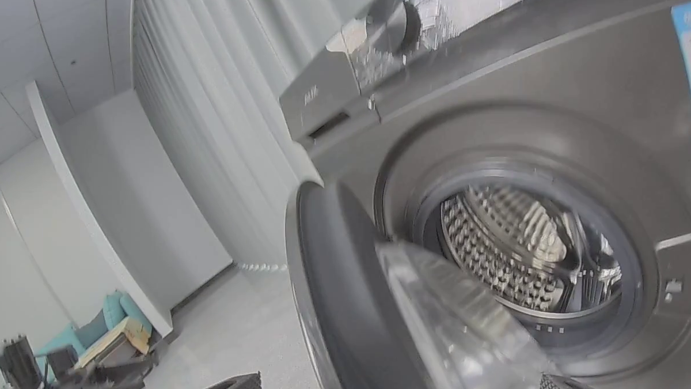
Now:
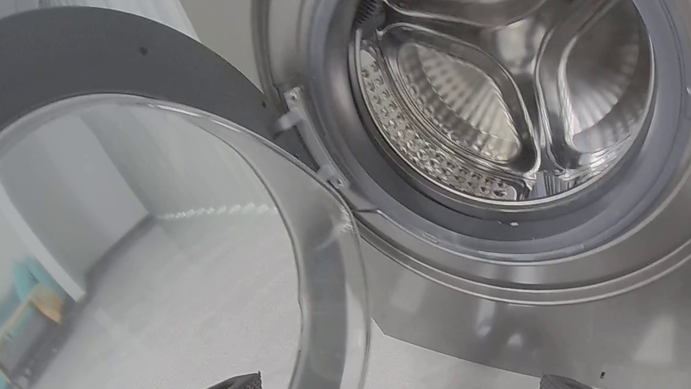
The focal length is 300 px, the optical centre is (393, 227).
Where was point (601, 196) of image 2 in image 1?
[603, 321]
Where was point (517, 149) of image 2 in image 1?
[565, 254]
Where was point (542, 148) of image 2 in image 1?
[583, 255]
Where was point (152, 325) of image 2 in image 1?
[242, 367]
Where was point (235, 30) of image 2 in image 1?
[360, 199]
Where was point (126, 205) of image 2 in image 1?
[211, 251]
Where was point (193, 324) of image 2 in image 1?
[282, 371]
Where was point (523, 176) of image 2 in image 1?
[570, 274]
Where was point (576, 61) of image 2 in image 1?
hidden
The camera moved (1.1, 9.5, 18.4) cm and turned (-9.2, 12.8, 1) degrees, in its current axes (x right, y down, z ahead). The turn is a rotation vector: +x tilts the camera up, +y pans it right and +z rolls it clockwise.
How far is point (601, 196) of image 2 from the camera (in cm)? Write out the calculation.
Same point in image 1: (603, 321)
Lens distortion: too large to triangulate
Depth by eye ≈ 24.1 cm
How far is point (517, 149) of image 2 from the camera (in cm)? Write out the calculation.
Same point in image 1: (565, 254)
Lens distortion: too large to triangulate
Depth by eye ≈ 52.8 cm
